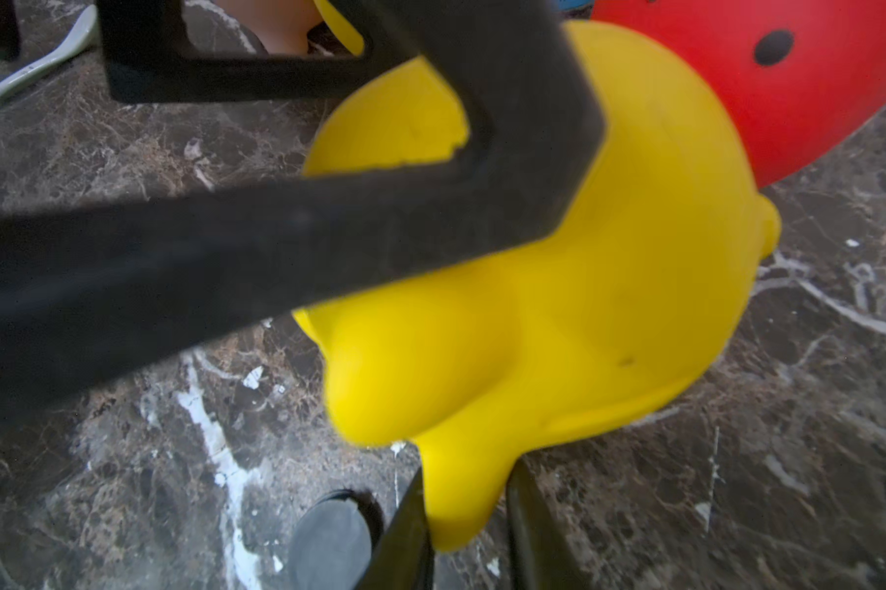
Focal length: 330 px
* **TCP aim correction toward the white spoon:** left by 29 cm; up by 14 cm
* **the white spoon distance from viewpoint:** 25 cm
